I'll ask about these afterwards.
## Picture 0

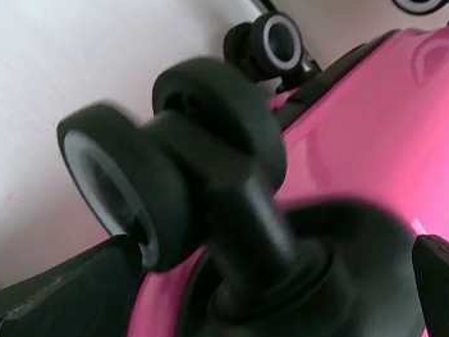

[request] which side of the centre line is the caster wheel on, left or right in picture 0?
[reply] left
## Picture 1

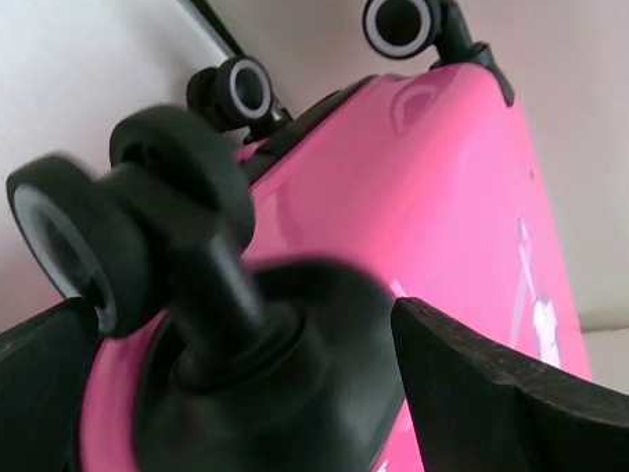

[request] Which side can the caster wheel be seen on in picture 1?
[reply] left
